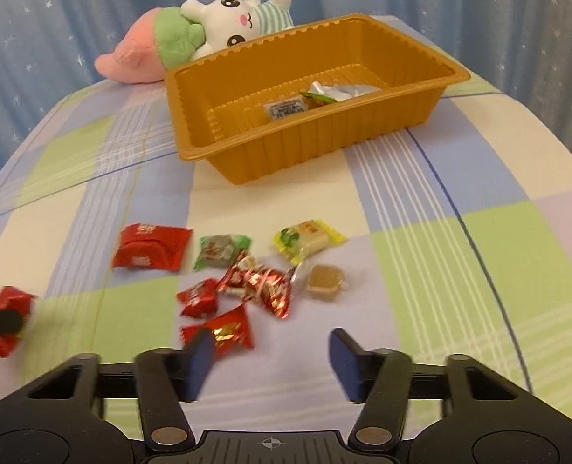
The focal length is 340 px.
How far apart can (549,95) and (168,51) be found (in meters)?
1.17

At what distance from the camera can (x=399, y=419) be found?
2.39 inches

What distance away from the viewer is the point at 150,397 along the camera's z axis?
0.217 ft

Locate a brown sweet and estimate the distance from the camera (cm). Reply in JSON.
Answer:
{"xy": [324, 283], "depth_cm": 21.9}

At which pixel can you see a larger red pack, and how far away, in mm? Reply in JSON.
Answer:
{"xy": [151, 248], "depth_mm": 257}

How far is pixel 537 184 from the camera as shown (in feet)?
0.83

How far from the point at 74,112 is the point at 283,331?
0.64 m

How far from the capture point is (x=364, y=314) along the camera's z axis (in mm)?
211

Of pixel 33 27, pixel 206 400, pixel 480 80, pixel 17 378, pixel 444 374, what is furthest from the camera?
pixel 33 27

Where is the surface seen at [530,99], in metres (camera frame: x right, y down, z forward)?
(0.842, -0.465, 0.923)

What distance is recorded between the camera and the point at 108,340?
9.02 inches

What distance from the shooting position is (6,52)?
0.60 m

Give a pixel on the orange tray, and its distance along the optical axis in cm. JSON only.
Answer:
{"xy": [365, 131], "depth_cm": 31.0}

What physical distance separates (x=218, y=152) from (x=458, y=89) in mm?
314

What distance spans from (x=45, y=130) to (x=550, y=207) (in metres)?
0.80

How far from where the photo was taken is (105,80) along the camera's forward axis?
26.41 inches

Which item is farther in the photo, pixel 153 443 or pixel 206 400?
pixel 206 400

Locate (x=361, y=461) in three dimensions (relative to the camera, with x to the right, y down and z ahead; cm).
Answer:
(1.3, 3.8, 4.8)

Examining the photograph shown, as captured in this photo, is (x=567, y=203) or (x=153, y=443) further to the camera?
(x=567, y=203)

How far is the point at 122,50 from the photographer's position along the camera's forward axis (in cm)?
44.3
